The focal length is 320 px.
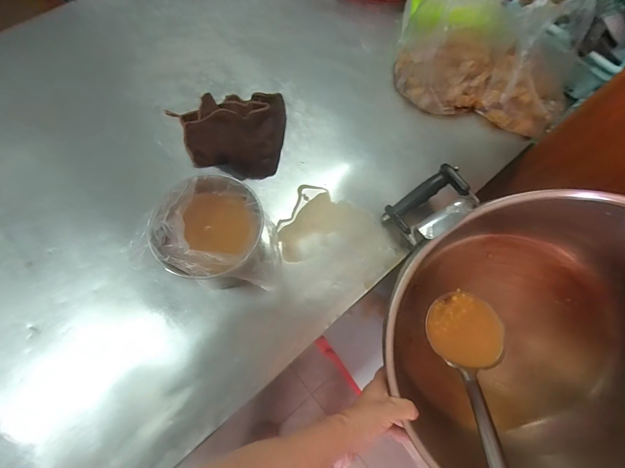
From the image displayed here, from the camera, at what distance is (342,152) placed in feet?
1.820

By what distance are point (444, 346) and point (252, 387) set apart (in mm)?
275

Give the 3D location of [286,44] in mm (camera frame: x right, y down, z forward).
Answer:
(-51, -373, 639)

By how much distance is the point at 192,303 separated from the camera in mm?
451

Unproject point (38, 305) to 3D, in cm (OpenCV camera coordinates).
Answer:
(-38.2, 9.9, 45.2)

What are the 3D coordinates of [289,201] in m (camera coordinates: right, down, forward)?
(-0.036, -0.050, 0.502)

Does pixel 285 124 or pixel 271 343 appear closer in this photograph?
pixel 271 343

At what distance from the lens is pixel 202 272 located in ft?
1.194

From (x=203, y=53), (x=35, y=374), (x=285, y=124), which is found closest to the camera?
(x=35, y=374)

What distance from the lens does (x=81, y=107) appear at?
2.410 feet

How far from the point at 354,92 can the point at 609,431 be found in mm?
747

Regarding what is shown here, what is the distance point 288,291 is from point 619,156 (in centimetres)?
52.3

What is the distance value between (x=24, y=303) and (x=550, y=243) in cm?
86.9

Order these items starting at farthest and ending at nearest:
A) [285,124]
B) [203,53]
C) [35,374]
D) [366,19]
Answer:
[366,19], [203,53], [285,124], [35,374]

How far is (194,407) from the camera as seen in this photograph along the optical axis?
0.407 m

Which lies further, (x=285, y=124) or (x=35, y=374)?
(x=285, y=124)

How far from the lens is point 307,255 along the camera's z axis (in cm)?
47.7

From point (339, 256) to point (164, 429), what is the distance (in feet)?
1.034

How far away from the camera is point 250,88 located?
59.1 cm

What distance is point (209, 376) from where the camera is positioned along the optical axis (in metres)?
0.418

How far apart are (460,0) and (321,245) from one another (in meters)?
0.425

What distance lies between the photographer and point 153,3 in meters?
0.676

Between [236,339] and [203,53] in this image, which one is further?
[203,53]
